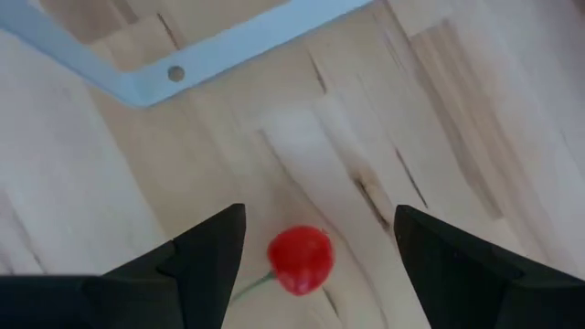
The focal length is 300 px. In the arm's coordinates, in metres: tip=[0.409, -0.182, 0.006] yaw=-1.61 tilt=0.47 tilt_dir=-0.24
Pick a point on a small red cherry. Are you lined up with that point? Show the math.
Small red cherry: at (300, 259)
Where the gripper would land: (315, 212)
Gap right in the image ≈ -0.008 m
Gap up in the image ≈ -0.016 m
Image right, in the arm's axes = (cos(yaw), sin(yaw)) = (cos(-1.61), sin(-1.61)) = (-0.039, -0.999)
Image up, in the arm's axes = (-sin(yaw), cos(yaw)) = (0.999, -0.039)
Move = gap right × image right + gap up × image up = -0.008 × (-0.039, -0.999) + (-0.016) × (0.999, -0.039) = (-0.016, 0.009) m
New position = tip + move = (0.409, -0.182) + (-0.016, 0.009) = (0.393, -0.173) m
Distance to move = √((-0.016)² + 0.009²) = 0.018 m
Lined up (within 0.02 m)? 0.018 < 0.02, so yes
